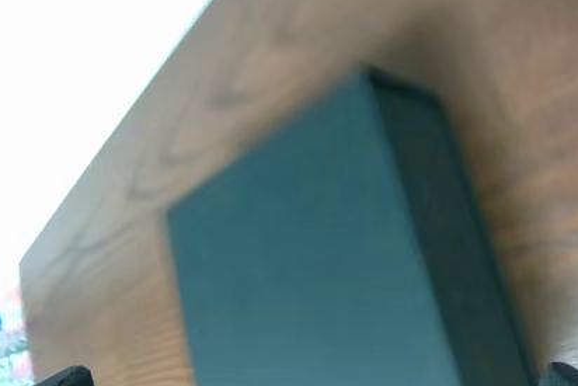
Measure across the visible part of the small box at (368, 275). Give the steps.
True size ≈ 20.2 cm
Edges: (183, 312), (491, 251)
Size in pixels = √((491 − 183)² + (312 − 251)²) = 314 px
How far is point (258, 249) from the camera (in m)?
0.262
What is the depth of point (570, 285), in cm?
22.8
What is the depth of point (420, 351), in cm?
19.5
